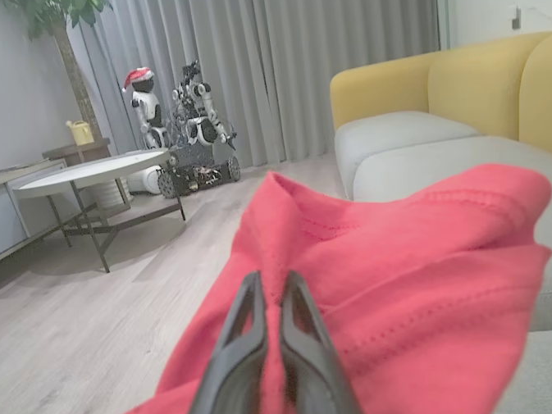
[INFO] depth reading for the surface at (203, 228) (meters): 2.28
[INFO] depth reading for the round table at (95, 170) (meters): 2.01
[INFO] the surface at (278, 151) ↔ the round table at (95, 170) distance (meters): 2.10
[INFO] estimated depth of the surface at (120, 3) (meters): 3.65
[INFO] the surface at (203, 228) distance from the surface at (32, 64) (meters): 1.98
